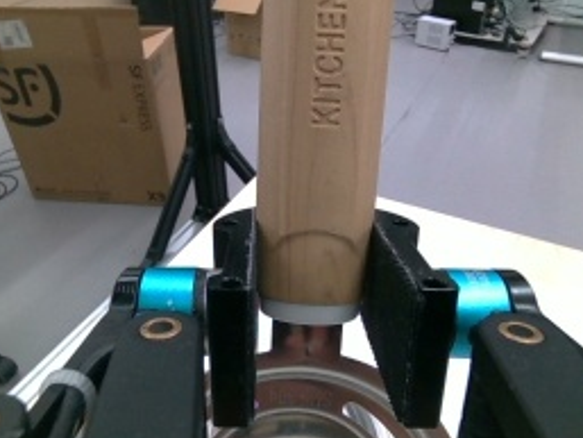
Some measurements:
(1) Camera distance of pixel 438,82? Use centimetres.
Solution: 247.2 centimetres or so.
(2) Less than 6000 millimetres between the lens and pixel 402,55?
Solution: Yes
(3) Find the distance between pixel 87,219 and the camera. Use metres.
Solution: I'd say 1.591 metres.
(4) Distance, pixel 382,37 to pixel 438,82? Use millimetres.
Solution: roughly 2569 millimetres
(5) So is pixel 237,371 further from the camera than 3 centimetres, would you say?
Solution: Yes
